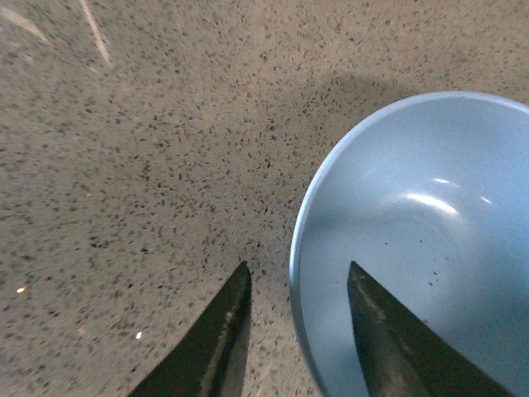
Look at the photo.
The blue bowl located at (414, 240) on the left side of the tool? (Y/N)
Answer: N.
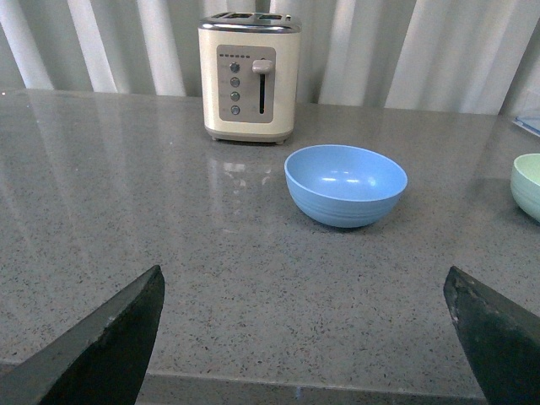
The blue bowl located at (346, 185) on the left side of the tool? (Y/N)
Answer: N.
